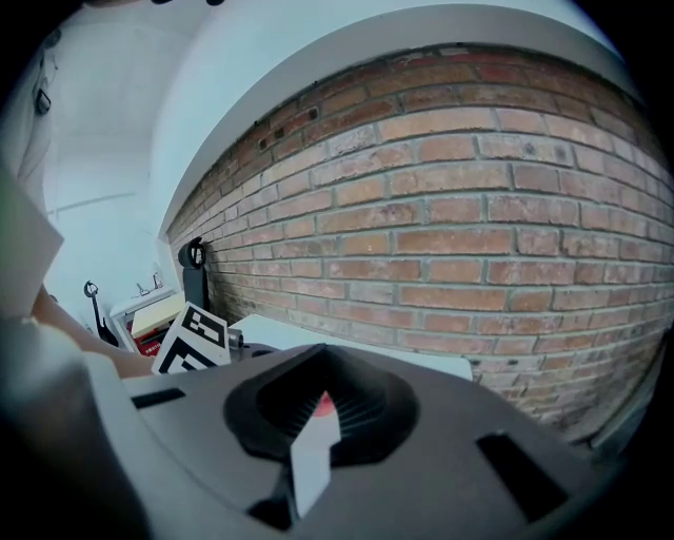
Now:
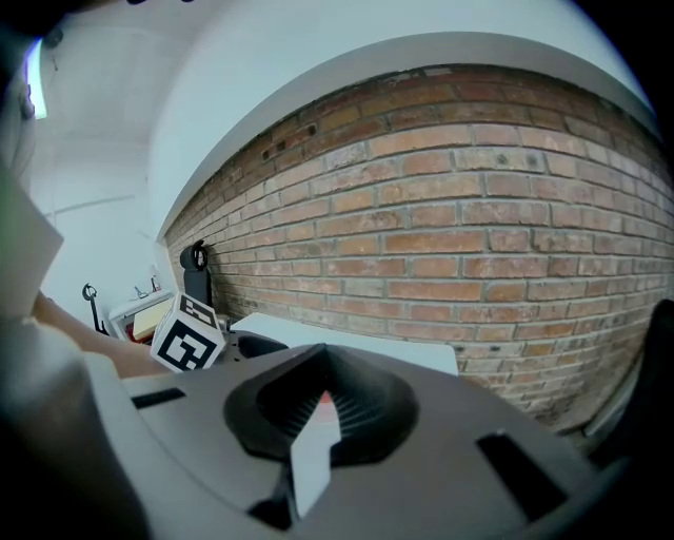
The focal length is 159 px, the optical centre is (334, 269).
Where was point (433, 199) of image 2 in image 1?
[455, 191]
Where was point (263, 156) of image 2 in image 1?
[260, 145]
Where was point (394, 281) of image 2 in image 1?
[406, 285]
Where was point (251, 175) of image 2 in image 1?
[247, 167]
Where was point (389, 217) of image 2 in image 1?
[402, 211]
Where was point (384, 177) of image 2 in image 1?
[397, 164]
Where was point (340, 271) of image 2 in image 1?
[344, 273]
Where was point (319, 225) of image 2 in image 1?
[321, 219]
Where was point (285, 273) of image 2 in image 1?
[284, 274]
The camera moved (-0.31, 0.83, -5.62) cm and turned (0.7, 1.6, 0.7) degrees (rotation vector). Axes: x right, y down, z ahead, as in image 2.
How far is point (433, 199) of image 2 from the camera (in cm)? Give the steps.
In image 1: (455, 191)
Lens distortion: too large to triangulate
Depth ≈ 29.4 cm
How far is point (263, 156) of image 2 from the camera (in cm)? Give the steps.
In image 1: (260, 145)
Lens distortion: too large to triangulate
Depth ≈ 45.6 cm
